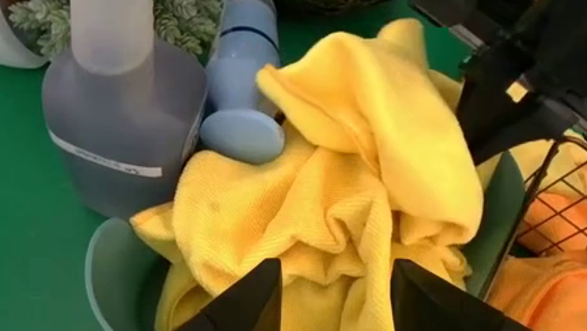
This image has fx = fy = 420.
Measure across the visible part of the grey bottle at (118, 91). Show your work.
Real span ~ 9.2 cm
Opposite edges: (43, 91), (205, 91)
Apparent span = 205 - 43 = 162 px
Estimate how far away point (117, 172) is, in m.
0.259
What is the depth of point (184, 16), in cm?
31.2
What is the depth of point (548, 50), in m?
0.202
